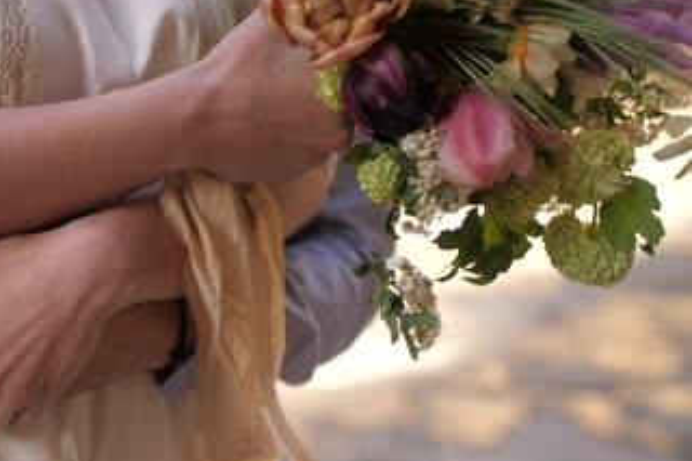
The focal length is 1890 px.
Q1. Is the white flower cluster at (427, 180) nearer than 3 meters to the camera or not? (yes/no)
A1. Yes.

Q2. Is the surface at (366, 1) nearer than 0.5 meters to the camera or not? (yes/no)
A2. No.

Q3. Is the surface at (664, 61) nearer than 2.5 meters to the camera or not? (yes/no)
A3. Yes.

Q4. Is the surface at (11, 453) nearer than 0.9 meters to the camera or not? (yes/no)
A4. No.

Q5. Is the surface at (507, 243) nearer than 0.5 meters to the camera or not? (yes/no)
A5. No.

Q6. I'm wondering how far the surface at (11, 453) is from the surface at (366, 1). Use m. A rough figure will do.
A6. Approximately 0.45 meters.

